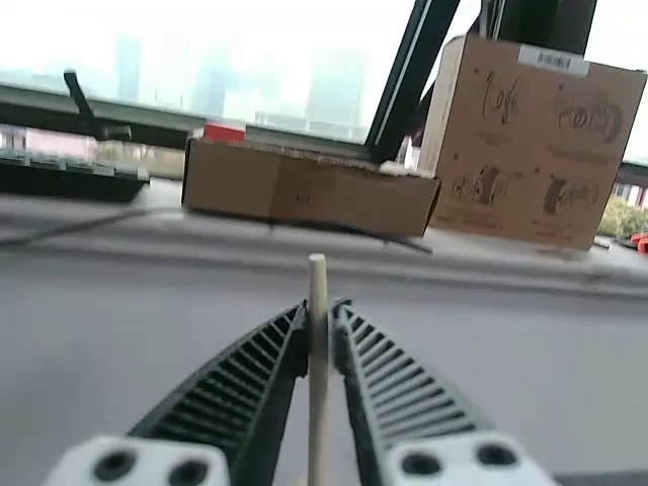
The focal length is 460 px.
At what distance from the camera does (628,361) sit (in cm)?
50.5

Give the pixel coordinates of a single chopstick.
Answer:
(317,279)

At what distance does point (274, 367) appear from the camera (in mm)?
105

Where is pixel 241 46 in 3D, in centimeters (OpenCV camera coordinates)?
(-11.9, -28.8, 67.1)

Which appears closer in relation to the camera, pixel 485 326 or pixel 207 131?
pixel 207 131

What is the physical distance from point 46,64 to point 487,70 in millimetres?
580

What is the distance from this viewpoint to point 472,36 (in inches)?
16.49

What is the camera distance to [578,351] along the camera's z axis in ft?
1.572

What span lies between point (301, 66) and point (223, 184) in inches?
17.55

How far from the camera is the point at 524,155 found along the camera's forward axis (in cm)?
44.4

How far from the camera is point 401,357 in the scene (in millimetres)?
101

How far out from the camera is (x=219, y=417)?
0.291ft

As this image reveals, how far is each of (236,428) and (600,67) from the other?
482 mm

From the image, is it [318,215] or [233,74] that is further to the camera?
[233,74]

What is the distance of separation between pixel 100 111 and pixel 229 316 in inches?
17.14

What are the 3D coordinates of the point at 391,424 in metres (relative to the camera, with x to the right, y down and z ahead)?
(0.012, 0.033, 0.083)

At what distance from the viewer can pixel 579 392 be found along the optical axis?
49.6 centimetres

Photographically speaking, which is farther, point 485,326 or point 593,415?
point 593,415
